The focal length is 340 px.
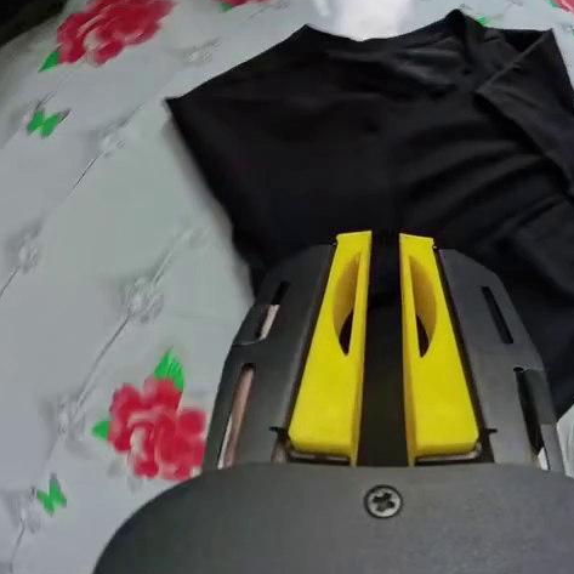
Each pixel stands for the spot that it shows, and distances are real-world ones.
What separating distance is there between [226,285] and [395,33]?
336 millimetres

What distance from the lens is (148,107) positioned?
296 millimetres

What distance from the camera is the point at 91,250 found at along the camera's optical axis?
0.277m

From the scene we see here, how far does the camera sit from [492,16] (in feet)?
1.073

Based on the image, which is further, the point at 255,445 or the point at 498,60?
the point at 498,60

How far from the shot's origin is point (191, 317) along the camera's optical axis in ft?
0.882

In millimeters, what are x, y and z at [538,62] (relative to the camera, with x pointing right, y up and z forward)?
(293, 276, 279)

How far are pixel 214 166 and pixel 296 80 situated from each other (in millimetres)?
116

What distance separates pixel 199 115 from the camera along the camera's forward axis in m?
0.281

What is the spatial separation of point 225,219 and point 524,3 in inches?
23.32

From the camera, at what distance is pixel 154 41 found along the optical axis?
0.310 m

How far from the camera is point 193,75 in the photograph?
30.2cm

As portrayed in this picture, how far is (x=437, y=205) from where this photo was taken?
27.0 cm

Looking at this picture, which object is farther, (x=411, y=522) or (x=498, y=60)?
(x=498, y=60)

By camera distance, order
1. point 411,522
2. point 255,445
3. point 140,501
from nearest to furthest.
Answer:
point 411,522, point 255,445, point 140,501

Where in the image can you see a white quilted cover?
[49,226]

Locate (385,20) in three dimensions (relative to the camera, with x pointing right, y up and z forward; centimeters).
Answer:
(9.8, 31.8, 31.8)

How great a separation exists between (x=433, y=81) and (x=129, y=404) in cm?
40.7
